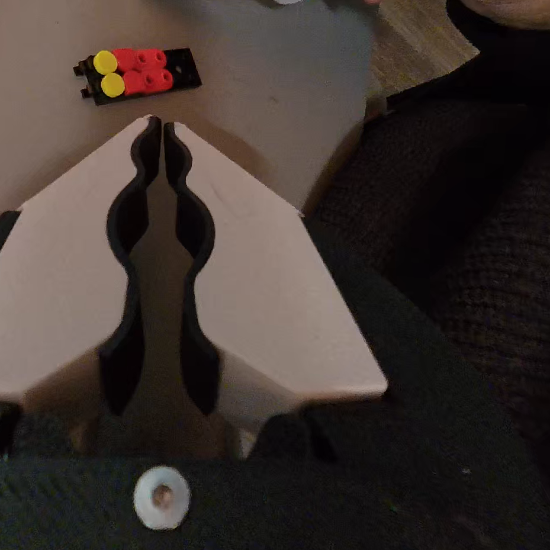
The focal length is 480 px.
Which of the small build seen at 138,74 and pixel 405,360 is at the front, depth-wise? pixel 405,360
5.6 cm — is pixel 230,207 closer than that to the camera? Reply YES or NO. NO
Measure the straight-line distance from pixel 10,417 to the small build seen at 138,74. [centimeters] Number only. 13
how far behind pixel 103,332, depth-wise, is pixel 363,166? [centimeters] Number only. 17
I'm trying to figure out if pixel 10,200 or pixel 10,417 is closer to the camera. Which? pixel 10,417
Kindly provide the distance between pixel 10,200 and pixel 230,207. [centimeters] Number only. 7
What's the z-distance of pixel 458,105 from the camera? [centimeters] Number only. 27
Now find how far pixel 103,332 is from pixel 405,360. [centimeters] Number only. 4
